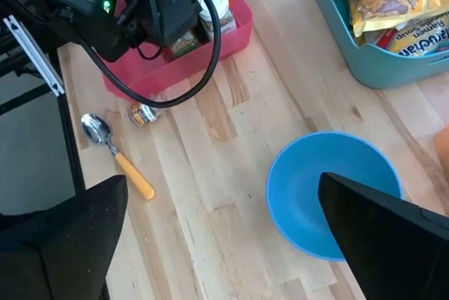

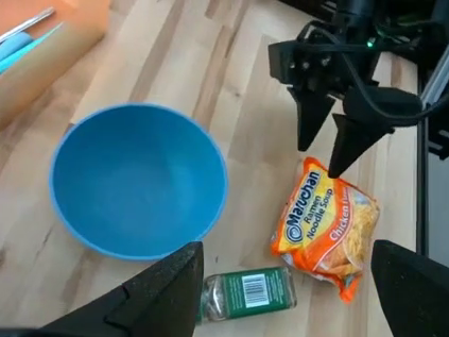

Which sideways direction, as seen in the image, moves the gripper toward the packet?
Right.
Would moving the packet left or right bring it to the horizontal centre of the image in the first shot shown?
Left.
